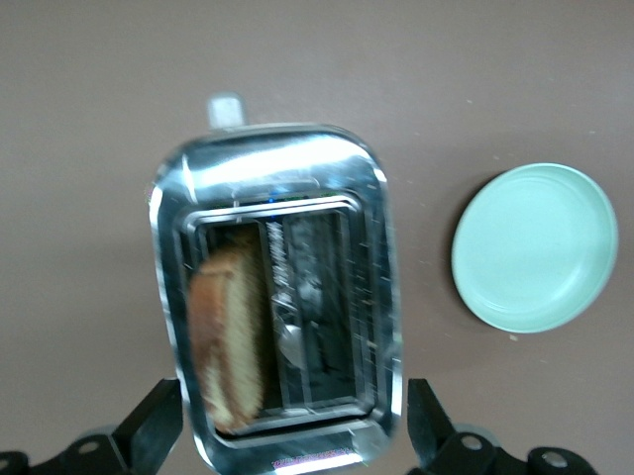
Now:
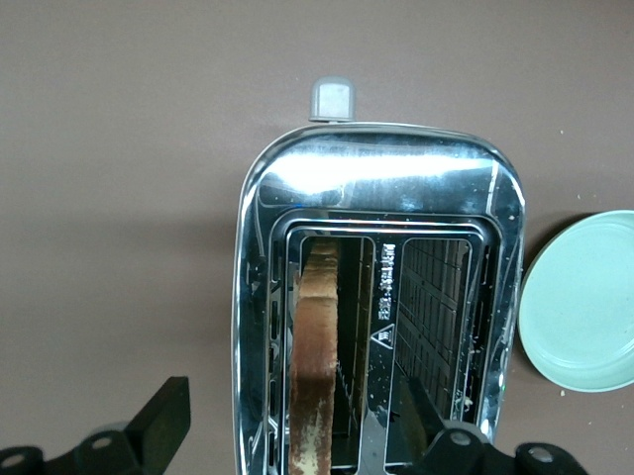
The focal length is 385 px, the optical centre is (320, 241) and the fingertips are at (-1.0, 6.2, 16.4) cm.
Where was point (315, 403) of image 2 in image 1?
[211, 351]
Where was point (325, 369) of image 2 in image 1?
[214, 323]
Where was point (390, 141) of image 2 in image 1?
[257, 140]
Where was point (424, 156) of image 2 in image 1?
[286, 148]
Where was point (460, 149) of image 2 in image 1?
[315, 138]
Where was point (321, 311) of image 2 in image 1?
[211, 281]
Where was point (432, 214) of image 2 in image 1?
[304, 194]
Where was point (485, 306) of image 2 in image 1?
[366, 262]
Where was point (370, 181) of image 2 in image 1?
[246, 175]
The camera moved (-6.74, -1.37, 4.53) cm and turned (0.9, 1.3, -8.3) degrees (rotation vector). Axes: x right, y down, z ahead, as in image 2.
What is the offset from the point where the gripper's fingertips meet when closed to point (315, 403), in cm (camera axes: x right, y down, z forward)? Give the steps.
In image 1: (211, 351)
Lens distortion: small
Corrected for the turn = (211, 351) rotated by (-0.9, -1.3, 8.3) degrees = (186, 341)
Disparity in x = 186 - 315 = -129 px
Pixels from centre = 186 - 320 = -134 px
Depth = (focal length * move right - pixels from centre * move ahead) / disparity = (385 * (-6.74) - (-134) * 4.53) / (-129) = (-2594.9 - (-607.02)) / (-129) = -1987.88 / (-129) = 15.4 cm
Right of the camera = (x - centre x) * depth / focal length = (315 - 320) * 15.4 / 385 = -0.2 cm
Down from the camera = (y - centre y) * depth / focal length = (403 - 241) * 15.4 / 385 = 6.5 cm
Offset = (right, down, depth) - fingertips = (-0.2, 6.5, 15.4) - (-1.0, 6.2, 16.4) = (0.8, 0.3, -1.0) cm
Between the fingers? yes
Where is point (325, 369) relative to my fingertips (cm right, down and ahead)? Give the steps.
In image 1: (214, 323)
Lens distortion: small
Corrected for the turn = (214, 323) rotated by (-0.9, -1.3, 8.3) degrees = (193, 313)
Disparity in x = 193 - 325 = -132 px
Pixels from centre = 193 - 320 = -127 px
Depth = (focal length * move right - pixels from centre * move ahead) / disparity = (385 * (-6.74) - (-127) * 4.53) / (-132) = (-2594.9 - (-575.31)) / (-132) = -2019.59 / (-132) = 15.3 cm
Right of the camera = (x - centre x) * depth / focal length = (325 - 320) * 15.3 / 385 = 0.2 cm
Down from the camera = (y - centre y) * depth / focal length = (369 - 241) * 15.3 / 385 = 5.1 cm
Offset = (right, down, depth) - fingertips = (0.2, 5.1, 15.3) - (-1.0, 6.2, 16.4) = (1.2, -1.1, -1.1) cm
Between the fingers? maybe
